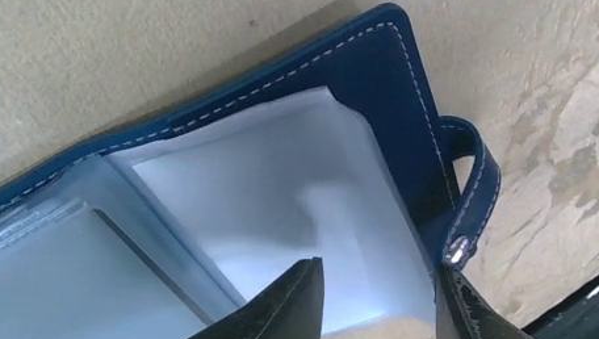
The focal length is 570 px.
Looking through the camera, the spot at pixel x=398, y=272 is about 6.8 inches away.
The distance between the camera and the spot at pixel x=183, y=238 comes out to 6.3 inches.
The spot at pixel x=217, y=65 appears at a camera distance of 5.4 inches.
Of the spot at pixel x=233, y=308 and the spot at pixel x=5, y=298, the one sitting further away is the spot at pixel x=233, y=308.
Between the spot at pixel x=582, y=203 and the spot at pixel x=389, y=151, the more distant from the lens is the spot at pixel x=582, y=203.
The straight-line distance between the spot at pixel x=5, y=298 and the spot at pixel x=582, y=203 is 8.1 inches.
